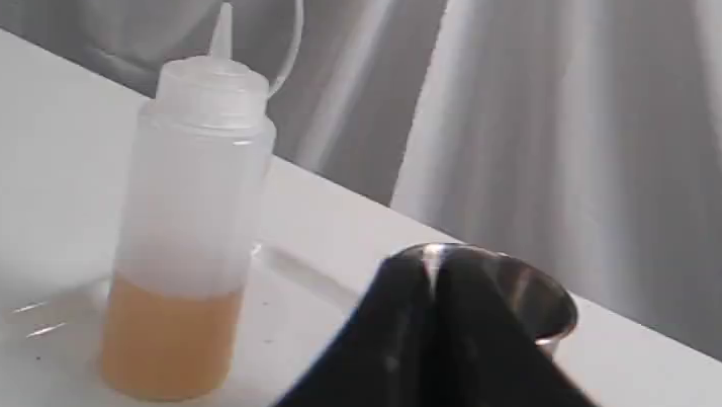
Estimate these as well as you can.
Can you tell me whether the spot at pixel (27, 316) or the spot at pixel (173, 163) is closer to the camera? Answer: the spot at pixel (173, 163)
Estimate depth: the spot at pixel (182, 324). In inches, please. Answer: ~18.2 inches
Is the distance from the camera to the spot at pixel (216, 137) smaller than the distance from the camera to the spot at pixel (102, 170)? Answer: yes
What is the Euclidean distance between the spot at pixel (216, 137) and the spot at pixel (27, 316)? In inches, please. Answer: ~6.8 inches
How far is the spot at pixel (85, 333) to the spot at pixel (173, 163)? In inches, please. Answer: ~5.5 inches
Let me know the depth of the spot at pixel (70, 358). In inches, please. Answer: ~19.6 inches
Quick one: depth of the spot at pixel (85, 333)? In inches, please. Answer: ~20.5 inches
